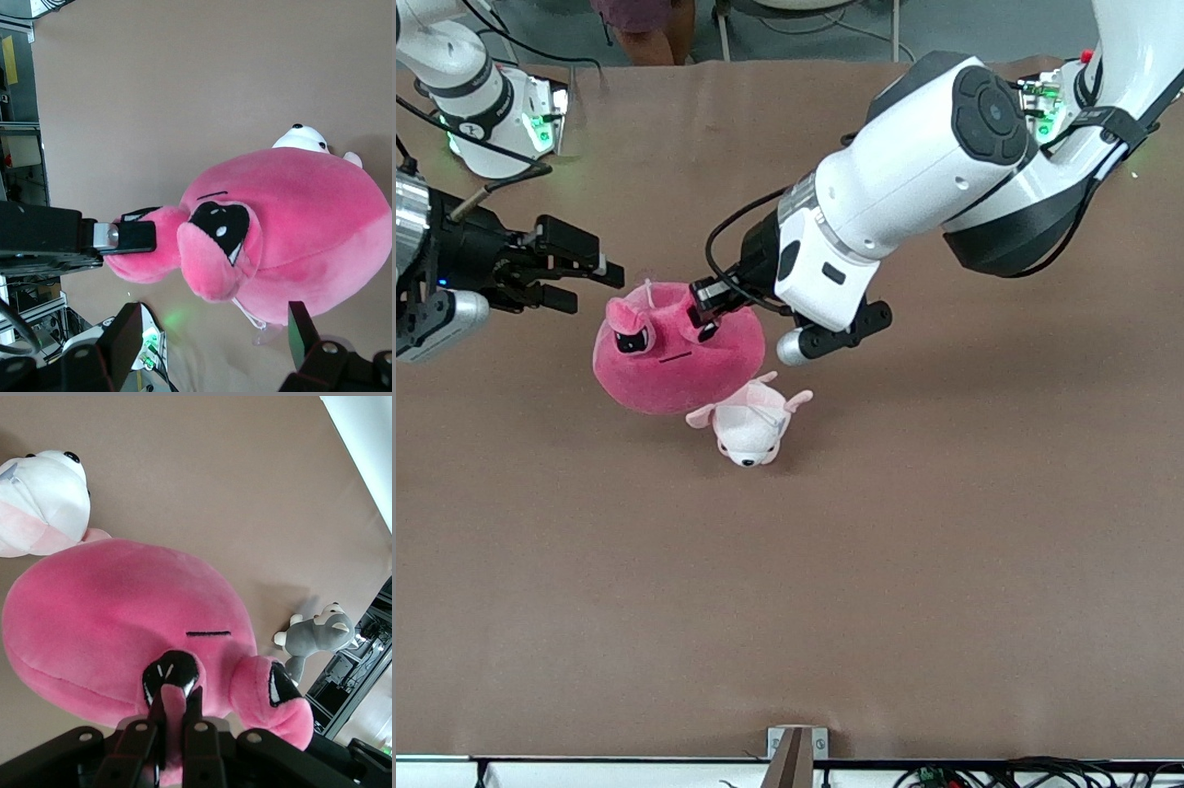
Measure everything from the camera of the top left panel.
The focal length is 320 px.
Laterally, the toy @ column 299, row 237 lies away from the gripper tips by 53 millimetres to the right.
In the gripper's frame, the toy @ column 299, row 237 sits relative to its pointing line, up or down, at 29 millimetres up.
In the pointing direction, the distance still to close between the jaws and the toy @ column 299, row 237 is 45 millimetres.
